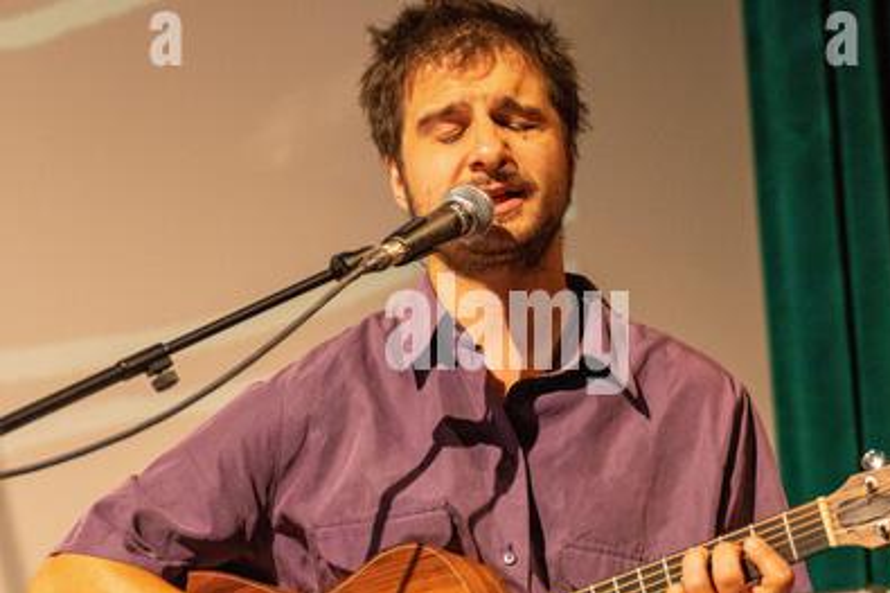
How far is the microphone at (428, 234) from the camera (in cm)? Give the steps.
Opposite edges: (364, 263), (491, 199)
Actual span across the line of sight ≈ 13.8 cm
Span in pixels = √((491 - 364)² + (263 - 199)²) = 142 px
Focal length ≈ 3660 px
Depth = focal length · actual span / span in pixels = 3660 · 13.8 / 142 = 355.7 cm
